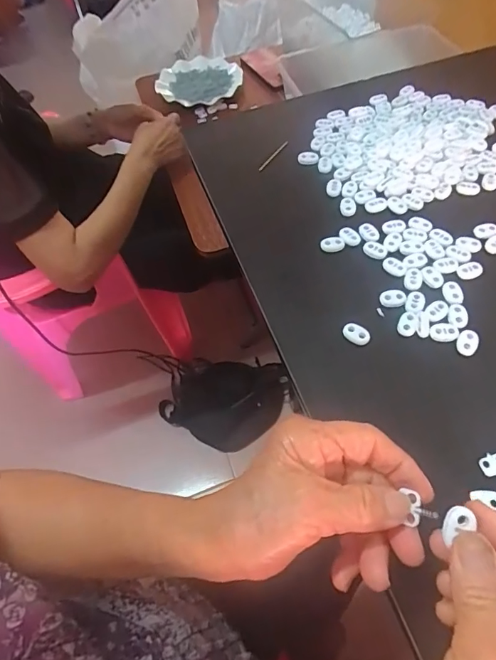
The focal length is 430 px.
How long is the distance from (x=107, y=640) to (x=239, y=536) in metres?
0.153

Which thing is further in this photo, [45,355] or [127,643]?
[45,355]

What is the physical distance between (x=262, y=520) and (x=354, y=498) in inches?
1.88

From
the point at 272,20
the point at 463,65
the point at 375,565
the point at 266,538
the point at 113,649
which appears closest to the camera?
the point at 266,538

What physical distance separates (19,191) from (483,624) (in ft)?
2.235

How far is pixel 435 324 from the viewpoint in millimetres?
354

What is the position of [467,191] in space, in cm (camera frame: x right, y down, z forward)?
(22.6, -14.2, 43.5)

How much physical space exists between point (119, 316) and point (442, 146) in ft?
2.448

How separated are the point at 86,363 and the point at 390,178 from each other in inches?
35.43

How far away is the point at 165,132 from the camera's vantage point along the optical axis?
753 mm

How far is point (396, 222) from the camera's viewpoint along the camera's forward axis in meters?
0.413

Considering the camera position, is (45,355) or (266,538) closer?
(266,538)

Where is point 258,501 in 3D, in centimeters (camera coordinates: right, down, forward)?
(0.5, 8.5, 21.9)

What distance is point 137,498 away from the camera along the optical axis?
277mm

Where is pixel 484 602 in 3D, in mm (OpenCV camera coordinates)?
(105, 121, 194)

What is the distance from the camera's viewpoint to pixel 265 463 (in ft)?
0.748

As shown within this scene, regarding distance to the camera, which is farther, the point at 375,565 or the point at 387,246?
the point at 387,246

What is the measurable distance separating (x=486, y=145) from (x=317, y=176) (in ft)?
0.612

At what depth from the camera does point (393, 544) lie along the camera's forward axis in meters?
0.232

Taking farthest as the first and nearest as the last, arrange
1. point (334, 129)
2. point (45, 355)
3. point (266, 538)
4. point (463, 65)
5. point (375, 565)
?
point (45, 355) → point (463, 65) → point (334, 129) → point (375, 565) → point (266, 538)

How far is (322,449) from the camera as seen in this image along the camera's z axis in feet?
0.742

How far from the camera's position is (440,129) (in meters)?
0.471

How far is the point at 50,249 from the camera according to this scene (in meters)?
0.672
